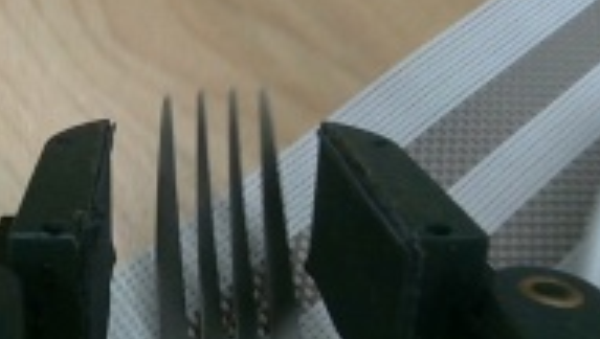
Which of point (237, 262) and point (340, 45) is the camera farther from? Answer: point (340, 45)
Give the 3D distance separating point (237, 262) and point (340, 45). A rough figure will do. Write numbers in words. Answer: two inches
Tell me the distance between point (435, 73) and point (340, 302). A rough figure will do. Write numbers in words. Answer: three inches
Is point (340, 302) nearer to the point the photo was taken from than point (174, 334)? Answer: yep
